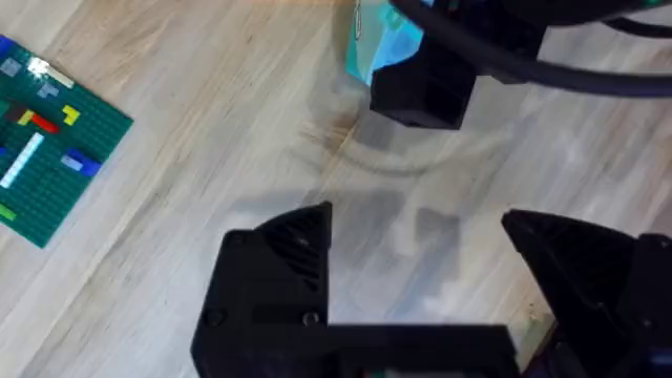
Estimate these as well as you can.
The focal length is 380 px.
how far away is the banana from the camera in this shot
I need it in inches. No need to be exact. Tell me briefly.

I don't see a banana.

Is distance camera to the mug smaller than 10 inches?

I don't see any mug in this image.

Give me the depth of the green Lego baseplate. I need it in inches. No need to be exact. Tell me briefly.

The camera sees the green Lego baseplate at a depth of 16 inches.

